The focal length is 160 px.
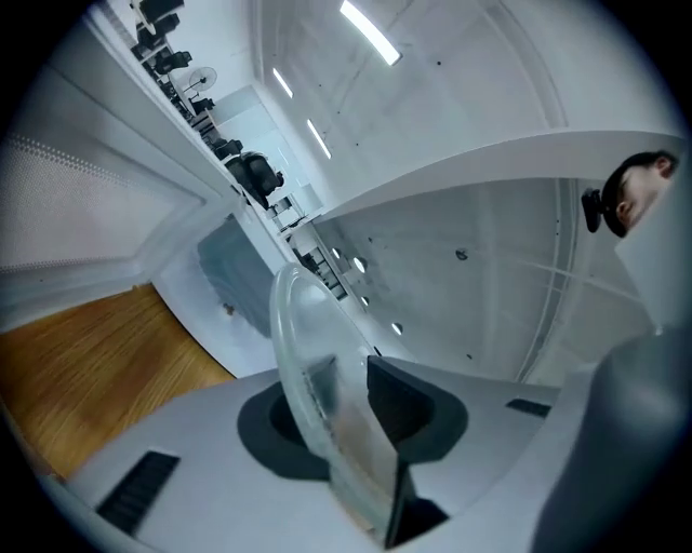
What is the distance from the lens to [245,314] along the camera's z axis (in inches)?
16.02

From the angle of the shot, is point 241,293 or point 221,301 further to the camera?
point 241,293

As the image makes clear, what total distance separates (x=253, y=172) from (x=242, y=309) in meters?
1.182

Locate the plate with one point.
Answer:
[308,368]

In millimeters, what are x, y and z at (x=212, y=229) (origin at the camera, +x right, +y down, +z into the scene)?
(-213, -76, 211)

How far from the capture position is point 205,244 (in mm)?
302

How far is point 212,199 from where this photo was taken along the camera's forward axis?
6.12 inches

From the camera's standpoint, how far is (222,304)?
33.4 centimetres

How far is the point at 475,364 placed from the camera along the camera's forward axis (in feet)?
10.280

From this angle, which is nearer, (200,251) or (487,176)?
(200,251)

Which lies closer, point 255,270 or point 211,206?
point 211,206

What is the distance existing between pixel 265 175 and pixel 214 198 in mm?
1238

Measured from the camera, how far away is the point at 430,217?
7.438ft

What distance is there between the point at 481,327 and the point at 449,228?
2.038m

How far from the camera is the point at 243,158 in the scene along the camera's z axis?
1.005 m

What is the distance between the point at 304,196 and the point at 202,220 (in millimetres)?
5035

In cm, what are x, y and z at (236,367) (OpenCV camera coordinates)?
(-21.9, 17.9, 26.2)

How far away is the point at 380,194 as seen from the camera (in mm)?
1765
